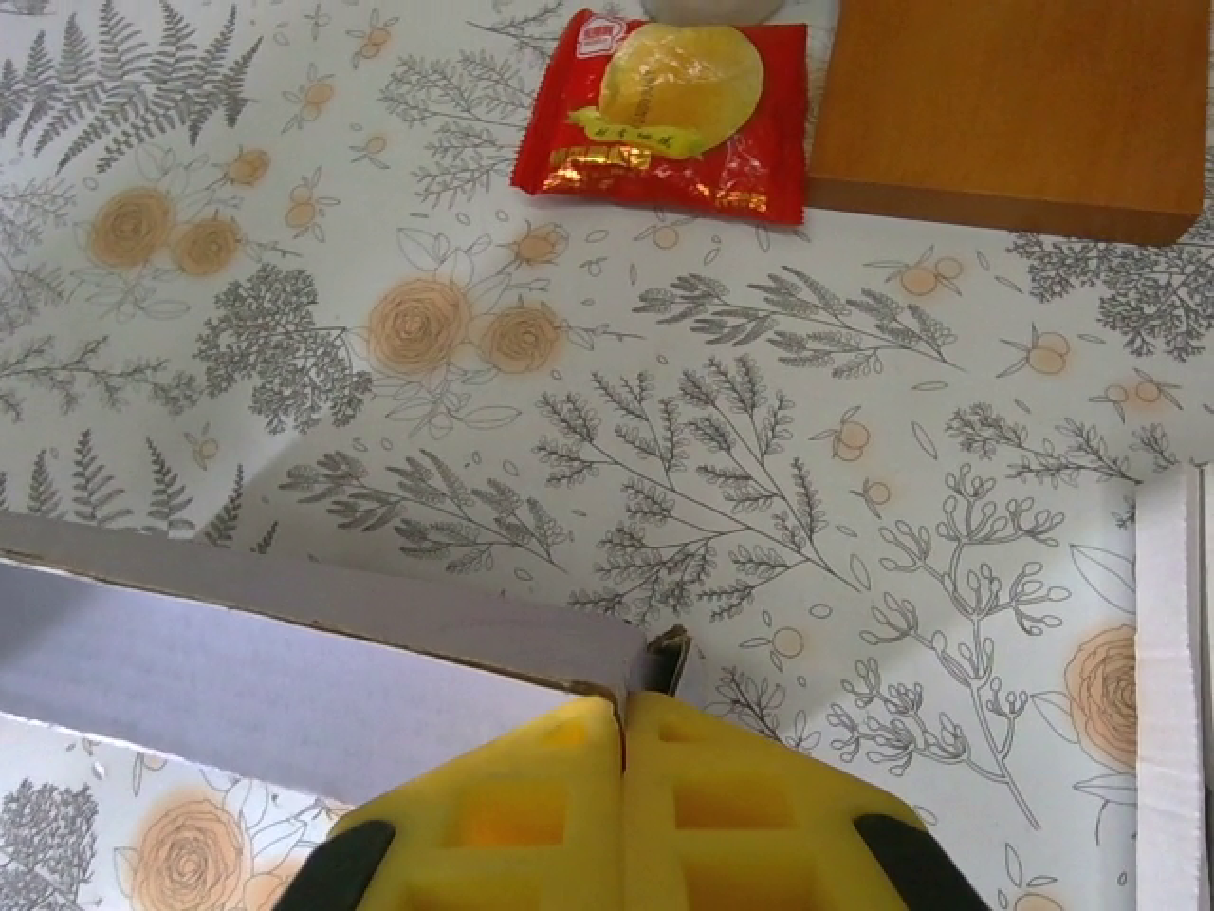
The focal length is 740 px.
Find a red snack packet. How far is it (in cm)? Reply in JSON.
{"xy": [655, 114], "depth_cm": 27.1}
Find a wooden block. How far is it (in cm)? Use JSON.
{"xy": [1017, 114], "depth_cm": 24.5}
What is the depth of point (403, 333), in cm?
27.8
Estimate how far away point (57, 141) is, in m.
0.338
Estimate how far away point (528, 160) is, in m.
0.276
